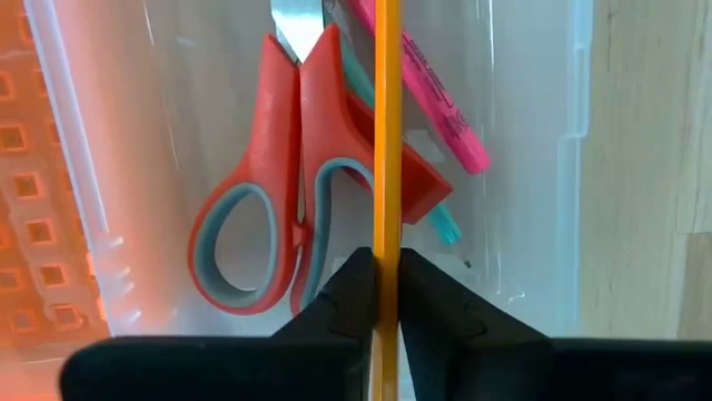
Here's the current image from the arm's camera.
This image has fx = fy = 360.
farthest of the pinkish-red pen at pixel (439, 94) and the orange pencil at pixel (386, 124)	the pinkish-red pen
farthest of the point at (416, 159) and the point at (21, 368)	the point at (21, 368)
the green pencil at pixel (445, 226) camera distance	131 mm
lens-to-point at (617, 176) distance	135 mm
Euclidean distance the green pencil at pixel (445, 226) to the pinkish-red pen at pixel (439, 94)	46 mm
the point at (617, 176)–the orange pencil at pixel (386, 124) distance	103 mm
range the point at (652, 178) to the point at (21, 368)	259 mm
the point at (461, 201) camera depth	136 mm
